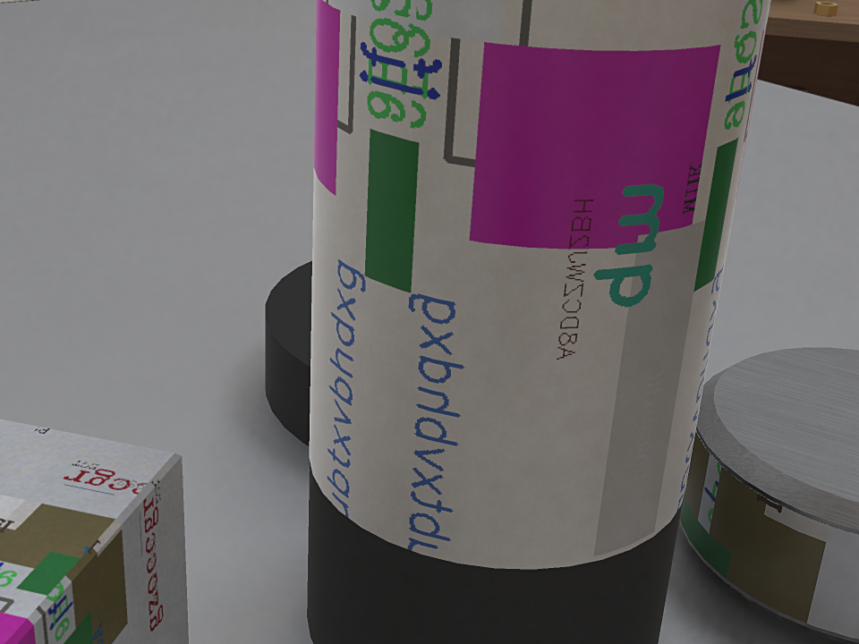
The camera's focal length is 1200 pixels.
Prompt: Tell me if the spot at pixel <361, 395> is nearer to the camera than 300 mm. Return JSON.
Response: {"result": true}

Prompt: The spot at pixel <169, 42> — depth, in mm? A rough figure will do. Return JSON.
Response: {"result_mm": 740}

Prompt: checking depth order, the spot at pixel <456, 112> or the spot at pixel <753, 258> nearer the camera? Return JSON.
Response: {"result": "spot at pixel <456, 112>"}

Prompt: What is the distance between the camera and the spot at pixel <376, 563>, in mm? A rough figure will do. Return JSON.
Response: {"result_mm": 219}

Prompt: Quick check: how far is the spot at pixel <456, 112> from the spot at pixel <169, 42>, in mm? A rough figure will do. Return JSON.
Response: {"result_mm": 602}

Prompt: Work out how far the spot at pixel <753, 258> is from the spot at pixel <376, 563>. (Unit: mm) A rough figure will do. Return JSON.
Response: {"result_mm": 288}

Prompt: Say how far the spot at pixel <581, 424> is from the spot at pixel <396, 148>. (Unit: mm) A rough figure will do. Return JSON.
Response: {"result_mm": 55}

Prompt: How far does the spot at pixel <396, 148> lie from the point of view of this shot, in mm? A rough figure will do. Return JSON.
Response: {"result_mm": 186}

